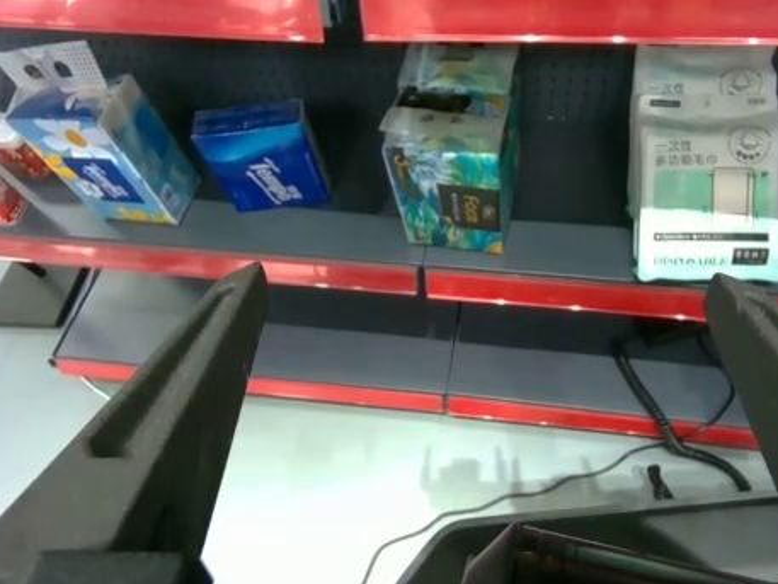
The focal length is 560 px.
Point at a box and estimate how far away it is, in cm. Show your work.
Pixel: (254, 142)
Edge pixels: (209, 164), (317, 151)
Apparent size = √((317 - 209)² + (164 - 151)²) = 109 px
Physical size ≈ 14.6 cm
Depth = focal length × physical size / apparent size = 560 × 14.6 / 109 = 75.0 cm
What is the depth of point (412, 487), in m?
1.14
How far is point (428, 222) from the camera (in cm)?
72.1
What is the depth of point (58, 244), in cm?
85.5
